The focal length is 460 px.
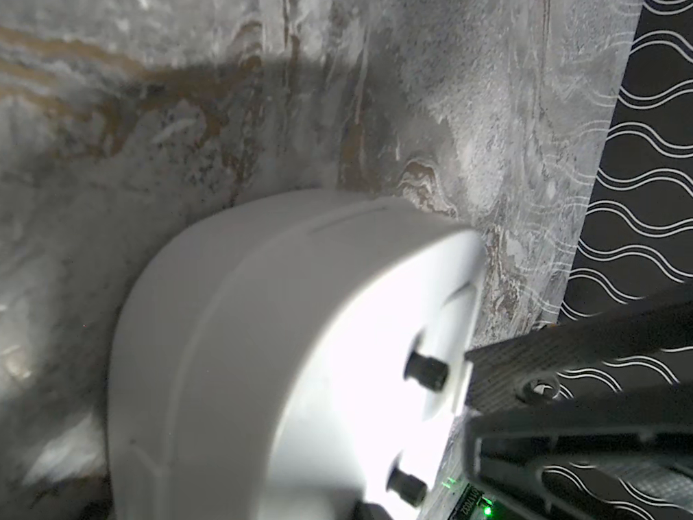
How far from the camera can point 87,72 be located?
6.0 cm

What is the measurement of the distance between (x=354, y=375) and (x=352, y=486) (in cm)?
2.4

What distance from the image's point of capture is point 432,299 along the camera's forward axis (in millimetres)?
98

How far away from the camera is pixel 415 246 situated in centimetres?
8.6

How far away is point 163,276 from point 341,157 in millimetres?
62

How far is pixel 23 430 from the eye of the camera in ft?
0.208

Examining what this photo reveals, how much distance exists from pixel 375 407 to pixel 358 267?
1.07 inches

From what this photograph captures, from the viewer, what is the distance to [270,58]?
9.2cm

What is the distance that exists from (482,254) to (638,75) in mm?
563

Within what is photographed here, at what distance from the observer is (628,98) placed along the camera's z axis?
1.925 ft

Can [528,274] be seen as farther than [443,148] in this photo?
Yes

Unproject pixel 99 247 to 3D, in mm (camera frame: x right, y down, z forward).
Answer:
(-40, -2, 68)

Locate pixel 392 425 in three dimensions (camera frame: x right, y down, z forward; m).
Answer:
(0.008, 0.031, 0.097)

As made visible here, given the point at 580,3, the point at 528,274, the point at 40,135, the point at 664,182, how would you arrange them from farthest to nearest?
the point at 664,182
the point at 528,274
the point at 580,3
the point at 40,135

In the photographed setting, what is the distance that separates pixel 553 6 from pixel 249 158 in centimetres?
21.4

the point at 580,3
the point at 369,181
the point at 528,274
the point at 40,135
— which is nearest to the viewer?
the point at 40,135

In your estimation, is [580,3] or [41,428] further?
[580,3]

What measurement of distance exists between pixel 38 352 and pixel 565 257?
52.0 centimetres

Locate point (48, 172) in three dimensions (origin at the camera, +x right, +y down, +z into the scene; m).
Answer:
(-0.043, -0.012, 0.058)

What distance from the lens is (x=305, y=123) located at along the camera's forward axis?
0.107m

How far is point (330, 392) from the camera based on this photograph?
7.2cm

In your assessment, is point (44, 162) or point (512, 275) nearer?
point (44, 162)

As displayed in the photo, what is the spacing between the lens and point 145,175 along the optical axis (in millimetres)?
73
